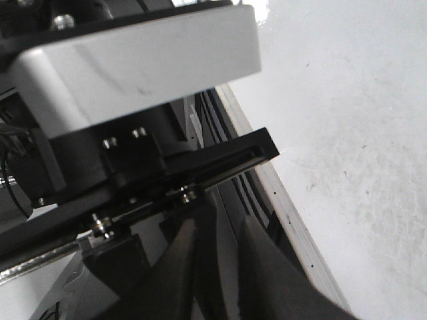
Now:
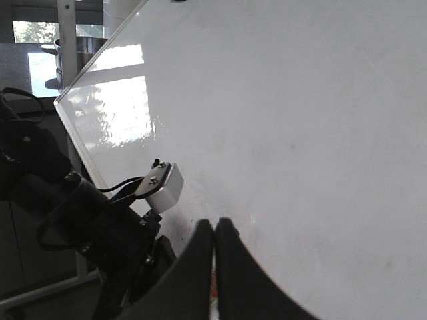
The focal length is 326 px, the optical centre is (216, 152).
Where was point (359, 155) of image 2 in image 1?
out of view
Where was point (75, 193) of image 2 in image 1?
moved
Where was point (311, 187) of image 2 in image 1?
out of view
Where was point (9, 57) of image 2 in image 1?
out of view
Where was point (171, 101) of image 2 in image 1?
out of view
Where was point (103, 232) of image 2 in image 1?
moved
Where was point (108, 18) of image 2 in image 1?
out of view
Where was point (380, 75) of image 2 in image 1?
out of view
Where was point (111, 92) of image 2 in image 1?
out of view
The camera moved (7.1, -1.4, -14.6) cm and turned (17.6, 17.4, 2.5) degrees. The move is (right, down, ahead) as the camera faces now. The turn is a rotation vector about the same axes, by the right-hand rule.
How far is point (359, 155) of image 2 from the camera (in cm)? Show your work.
Match in image 1: out of view, so can't triangulate
Estimated depth: about 35.5 cm
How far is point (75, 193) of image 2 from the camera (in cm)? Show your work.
Match in image 1: it moved, so can't triangulate
Estimated depth: about 29.7 cm
